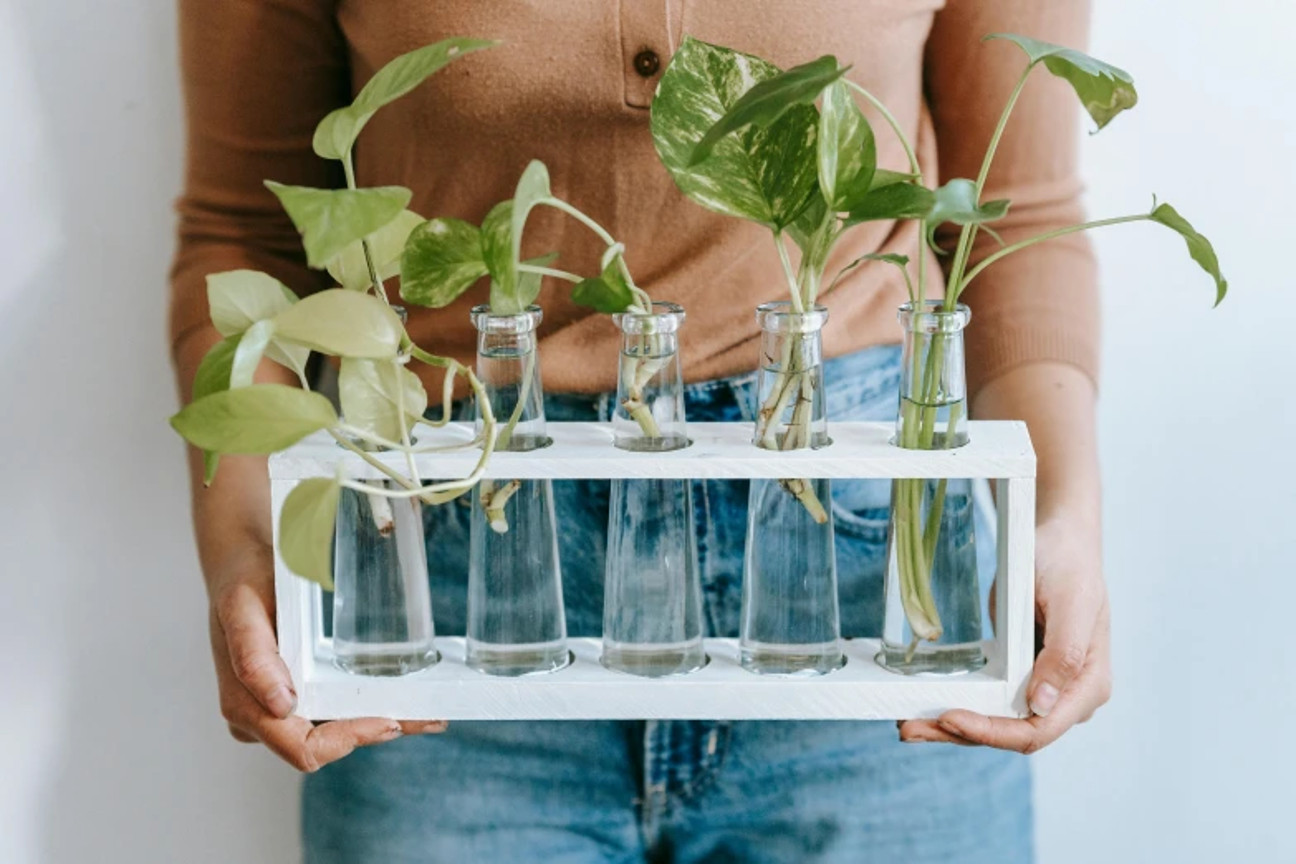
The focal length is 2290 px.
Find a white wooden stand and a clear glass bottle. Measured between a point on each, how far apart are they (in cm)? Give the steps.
White wooden stand: at (720, 674), depth ≈ 90.5 cm
Clear glass bottle: at (790, 512), depth ≈ 89.2 cm
Difference across the image ≈ 7.0 cm
Depth difference = 90.5 - 89.2 = 1.3 cm
Straight-line distance = √(difference across the image² + depth difference²) = √(7.0² + 1.3²) = 7.1 cm
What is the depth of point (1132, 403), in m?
1.175
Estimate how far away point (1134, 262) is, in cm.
116.0
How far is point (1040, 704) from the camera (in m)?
0.885
